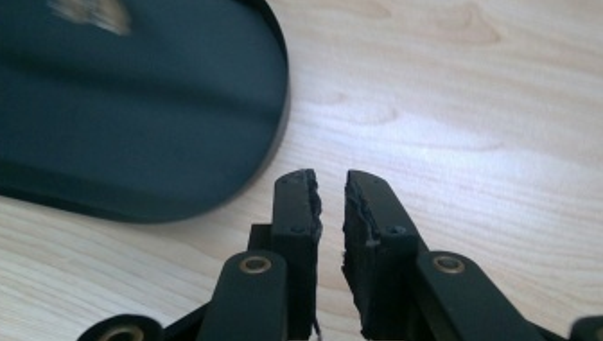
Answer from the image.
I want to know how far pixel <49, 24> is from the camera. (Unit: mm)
238 millimetres

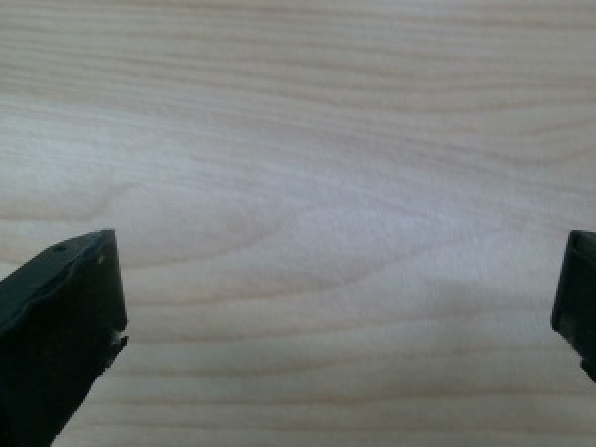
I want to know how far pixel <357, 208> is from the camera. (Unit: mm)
127 millimetres

